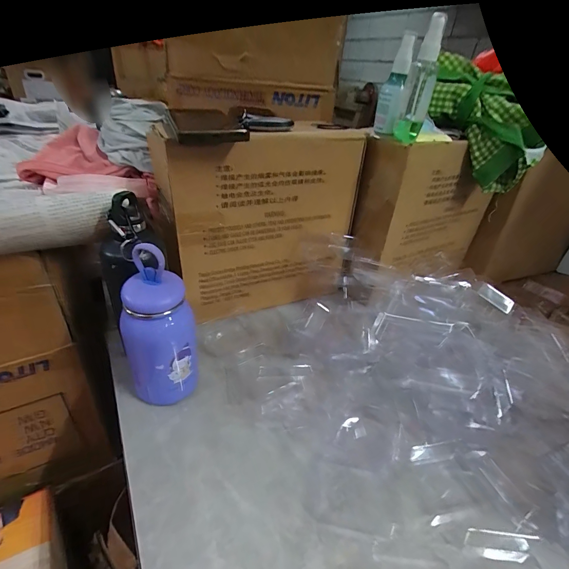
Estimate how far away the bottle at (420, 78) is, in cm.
41.2
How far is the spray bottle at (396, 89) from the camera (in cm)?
44.4
